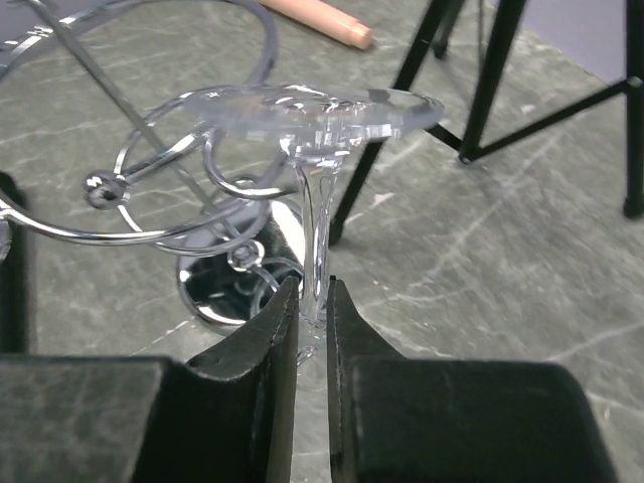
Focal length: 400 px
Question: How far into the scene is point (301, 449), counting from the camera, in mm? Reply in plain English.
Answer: Point (301, 449) has a depth from the camera of 320mm.

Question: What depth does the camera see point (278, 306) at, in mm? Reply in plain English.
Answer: In this image, the depth of point (278, 306) is roughly 112mm.

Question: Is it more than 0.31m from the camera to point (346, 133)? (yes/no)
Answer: no

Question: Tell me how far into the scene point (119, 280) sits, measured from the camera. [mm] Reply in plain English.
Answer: From the lens, point (119, 280) is about 407mm away.

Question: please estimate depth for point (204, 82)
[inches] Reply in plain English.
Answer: Relative to the camera, point (204, 82) sits at a depth of 20.3in.

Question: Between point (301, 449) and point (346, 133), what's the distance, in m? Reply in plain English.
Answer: Point (346, 133) lies at a distance from point (301, 449) of about 0.281m.

